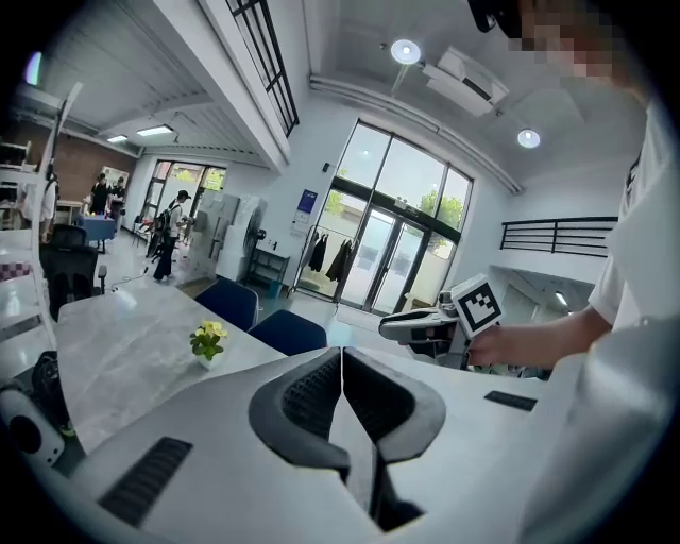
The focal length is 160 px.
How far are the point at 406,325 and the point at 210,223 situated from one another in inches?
161.42

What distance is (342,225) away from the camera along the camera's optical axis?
3.803 meters

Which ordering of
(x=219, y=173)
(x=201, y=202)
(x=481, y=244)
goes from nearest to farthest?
(x=201, y=202), (x=219, y=173), (x=481, y=244)

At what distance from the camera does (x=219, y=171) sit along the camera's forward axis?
3.402 metres

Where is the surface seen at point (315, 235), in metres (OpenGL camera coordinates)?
(-0.587, 0.796, -3.487)

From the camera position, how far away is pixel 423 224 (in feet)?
12.949

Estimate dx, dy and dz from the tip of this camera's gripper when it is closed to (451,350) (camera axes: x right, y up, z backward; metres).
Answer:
(0.171, -0.076, -0.107)

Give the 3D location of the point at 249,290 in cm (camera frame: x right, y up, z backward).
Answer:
(-56.9, -12.1, -90.7)

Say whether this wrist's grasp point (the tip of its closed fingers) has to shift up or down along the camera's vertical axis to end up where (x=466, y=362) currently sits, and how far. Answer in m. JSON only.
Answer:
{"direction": "down", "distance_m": 0.110}

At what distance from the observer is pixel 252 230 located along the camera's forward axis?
2.349 m

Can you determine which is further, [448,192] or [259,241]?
[448,192]

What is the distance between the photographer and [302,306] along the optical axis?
318.5cm

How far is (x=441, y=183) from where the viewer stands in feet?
12.581

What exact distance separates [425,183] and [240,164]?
4853mm

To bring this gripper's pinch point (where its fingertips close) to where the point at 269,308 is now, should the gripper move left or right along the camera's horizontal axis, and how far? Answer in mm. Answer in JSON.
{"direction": "left", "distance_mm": 1236}

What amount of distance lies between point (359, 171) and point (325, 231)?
1.768m

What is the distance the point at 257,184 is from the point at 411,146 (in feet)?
13.884

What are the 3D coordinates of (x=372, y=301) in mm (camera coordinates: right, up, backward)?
(820, -801, -4167)

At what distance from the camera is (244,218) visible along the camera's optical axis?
3055 millimetres

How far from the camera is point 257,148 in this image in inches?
86.52

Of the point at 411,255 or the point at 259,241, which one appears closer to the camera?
the point at 259,241

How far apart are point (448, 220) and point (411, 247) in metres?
1.483

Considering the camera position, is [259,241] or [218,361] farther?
[259,241]

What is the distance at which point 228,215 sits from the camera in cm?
289.2

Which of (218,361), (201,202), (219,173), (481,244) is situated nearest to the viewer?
(218,361)

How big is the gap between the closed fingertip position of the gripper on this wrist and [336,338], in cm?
263.1

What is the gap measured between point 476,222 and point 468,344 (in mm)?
5316
